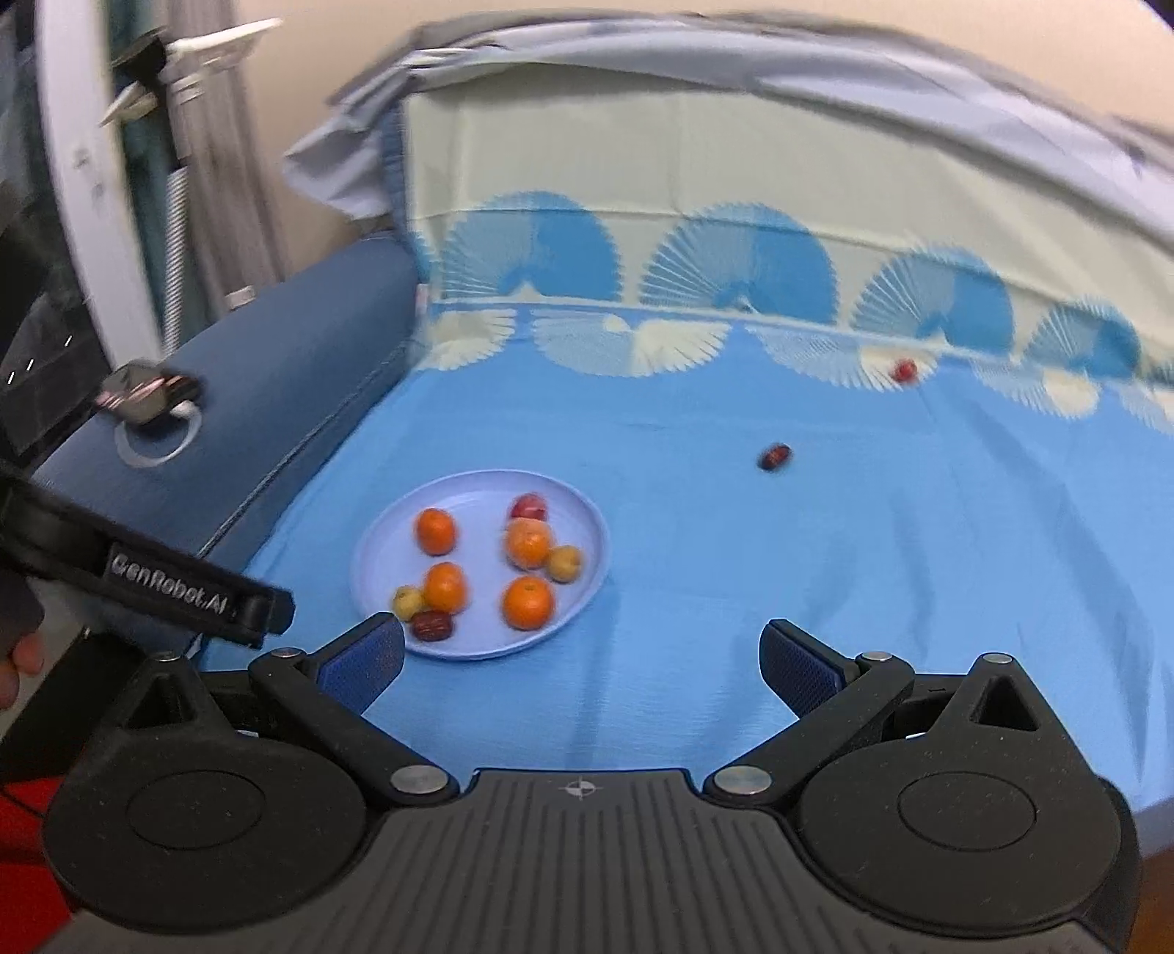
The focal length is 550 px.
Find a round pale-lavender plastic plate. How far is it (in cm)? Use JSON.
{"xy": [478, 498], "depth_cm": 47.6}
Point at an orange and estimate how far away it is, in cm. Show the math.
Location: (527, 601)
Edges: (524, 576), (531, 629)
Apparent size = √((531 - 524)² + (629 - 576)²) = 53 px
True size ≈ 3.7 cm
Distance = focal length · true size / apparent size = 550 · 3.7 / 53 = 38.4 cm
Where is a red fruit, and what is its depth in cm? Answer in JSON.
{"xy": [527, 505], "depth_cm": 44.3}
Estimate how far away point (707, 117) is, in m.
0.582
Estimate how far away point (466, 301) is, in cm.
75.2
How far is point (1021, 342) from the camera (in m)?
0.606
